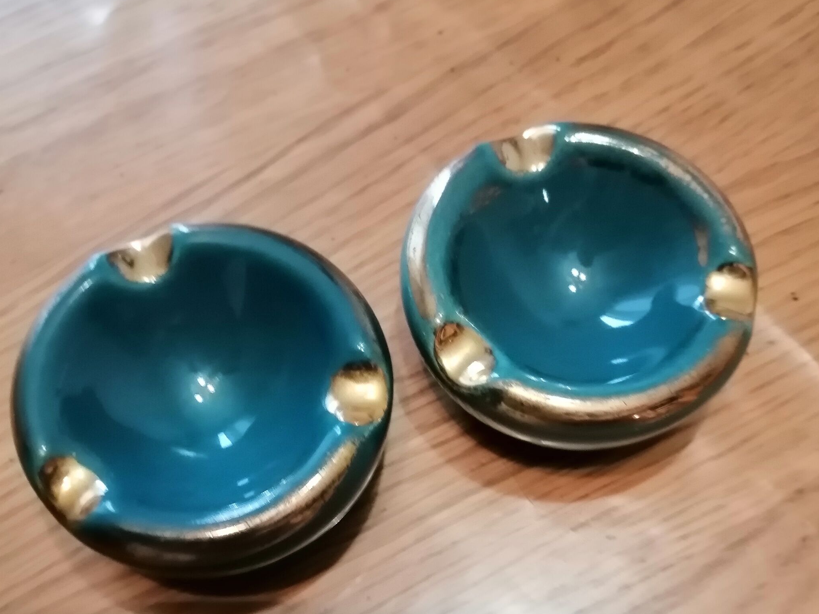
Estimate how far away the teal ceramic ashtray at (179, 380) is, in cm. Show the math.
Endpoints: (13, 399), (392, 399)
Real size ≈ 9.3 cm
Size in pixels = 392 − 13 = 379 px
Focal length ≈ 980 px
Depth = focal length × real size ÷ size in pixels = 980 × 9.3 ÷ 379 = 24.0 cm
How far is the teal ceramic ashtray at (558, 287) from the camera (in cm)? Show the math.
Endpoints: (402, 287), (758, 287)
Real size ≈ 9.3 cm
Size in pixels = 758 − 402 = 356 px
Depth = focal length × real size ÷ size in pixels = 980 × 9.3 ÷ 356 = 25.6 cm
